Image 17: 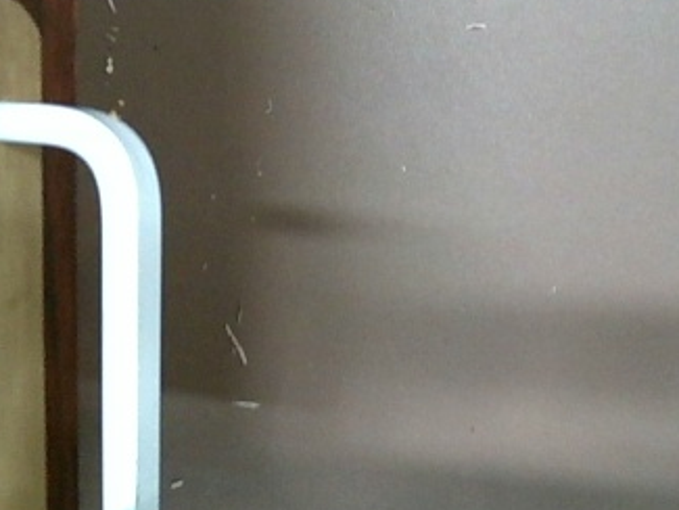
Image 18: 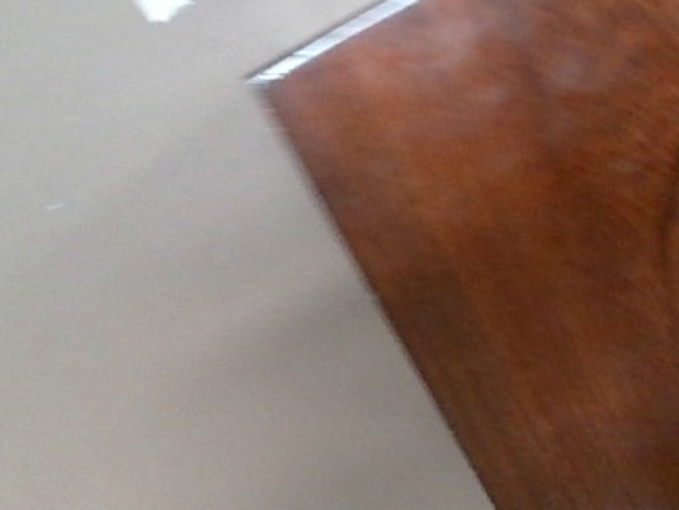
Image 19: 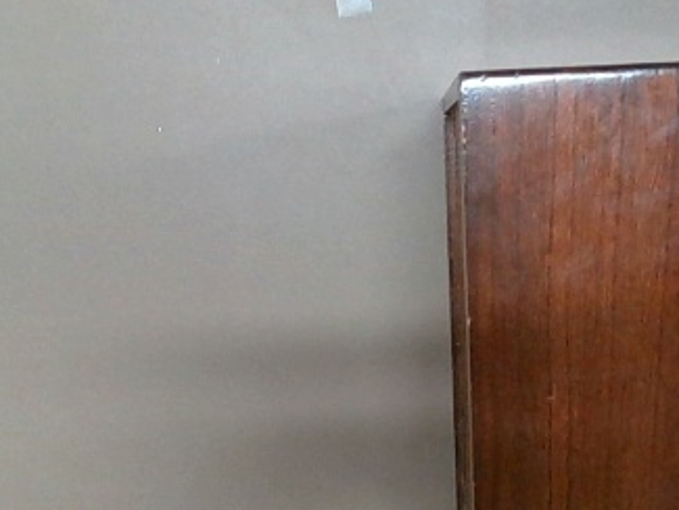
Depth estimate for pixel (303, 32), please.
56.7 centimeters
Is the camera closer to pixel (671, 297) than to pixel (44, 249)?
yes
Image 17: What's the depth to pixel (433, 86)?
28.7 centimeters
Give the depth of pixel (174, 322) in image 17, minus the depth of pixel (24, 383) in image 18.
-29.9 centimeters
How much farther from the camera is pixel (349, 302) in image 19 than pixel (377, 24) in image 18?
25.2 centimeters
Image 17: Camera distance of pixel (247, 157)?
30.8 centimeters
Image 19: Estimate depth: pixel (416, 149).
57.2 centimeters
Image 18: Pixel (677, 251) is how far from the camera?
36.4 centimeters
